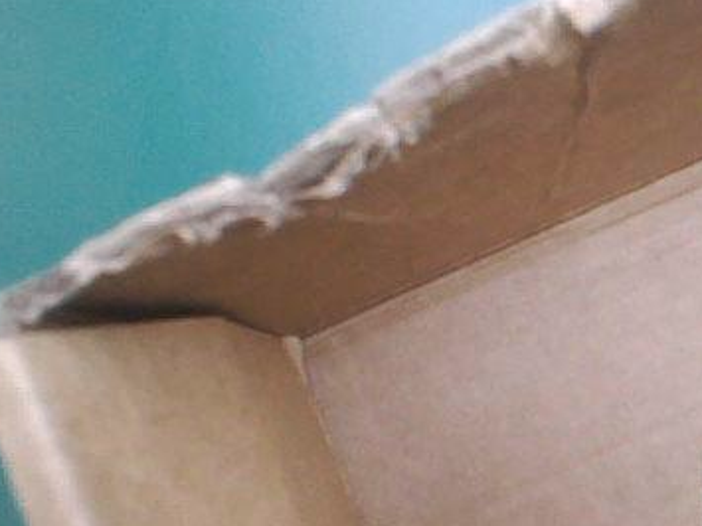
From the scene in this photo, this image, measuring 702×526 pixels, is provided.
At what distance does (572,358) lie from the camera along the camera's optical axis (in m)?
0.171

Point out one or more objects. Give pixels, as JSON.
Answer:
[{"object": "back wall", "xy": [643, 113]}]

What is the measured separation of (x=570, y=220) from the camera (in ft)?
0.570

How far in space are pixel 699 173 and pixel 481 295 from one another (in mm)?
45

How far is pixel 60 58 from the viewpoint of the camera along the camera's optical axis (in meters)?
0.193

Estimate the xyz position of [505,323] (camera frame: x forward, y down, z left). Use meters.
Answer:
(0.174, 0.011, -0.028)

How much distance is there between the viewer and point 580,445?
169mm

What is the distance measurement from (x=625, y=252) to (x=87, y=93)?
10.5 cm

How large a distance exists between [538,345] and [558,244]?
0.061ft

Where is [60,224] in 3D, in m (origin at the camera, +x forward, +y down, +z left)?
(0.189, -0.007, 0.054)

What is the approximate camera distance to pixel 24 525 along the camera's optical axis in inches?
7.21

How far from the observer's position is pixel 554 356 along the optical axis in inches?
6.76

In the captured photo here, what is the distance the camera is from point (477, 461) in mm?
172

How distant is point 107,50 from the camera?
0.629 ft
